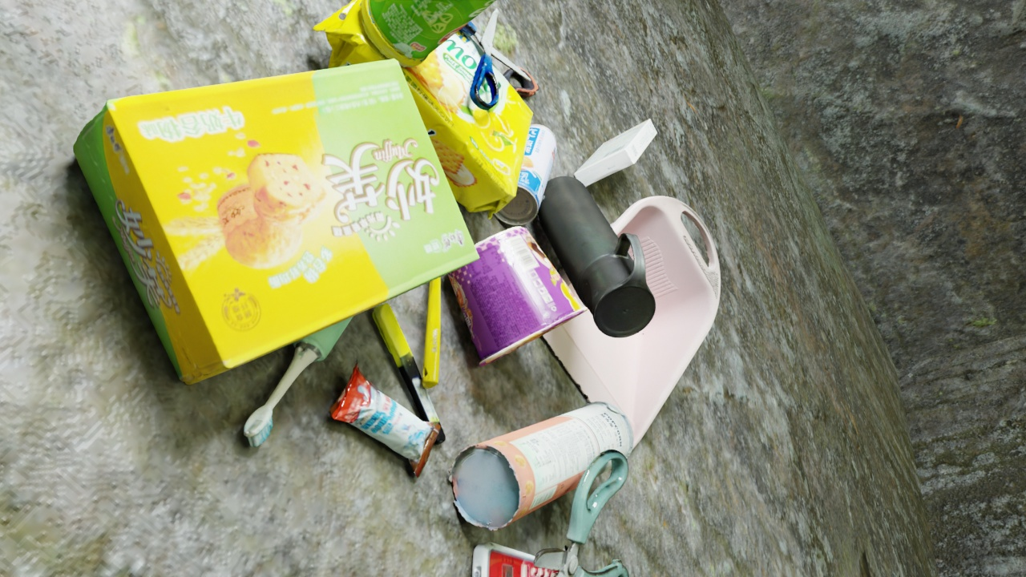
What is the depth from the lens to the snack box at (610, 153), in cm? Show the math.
Opposite edges: (574, 176), (656, 131)
Physical size across the view ≈ 13.3 cm
Size in pixels = √((656 - 574)² + (176 - 131)²) = 94 px
Focal length ≈ 740 px
Distance from the camera = focal length · physical size / size in pixels = 740 · 13.3 / 94 = 104.7 cm
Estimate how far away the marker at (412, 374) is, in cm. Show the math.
Opposite edges: (379, 306), (442, 442)
Physical size across the view ≈ 12.1 cm
Size in pixels = √((442 - 379)² + (442 - 306)²) = 150 px
Distance from the camera = focal length · physical size / size in pixels = 740 · 12.1 / 150 = 59.7 cm
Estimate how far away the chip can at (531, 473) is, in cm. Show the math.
Opposite edges: (454, 505), (631, 428)
Physical size across the view ≈ 17.4 cm
Size in pixels = √((631 - 454)² + (505 - 428)²) = 193 px
Distance from the camera = focal length · physical size / size in pixels = 740 · 17.4 / 193 = 66.7 cm
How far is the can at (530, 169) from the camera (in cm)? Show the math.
Opposite edges: (548, 127), (509, 226)
Physical size across the view ≈ 12.0 cm
Size in pixels = √((548 - 509)² + (226 - 127)²) = 106 px
Distance from the camera = focal length · physical size / size in pixels = 740 · 12.0 / 106 = 83.8 cm
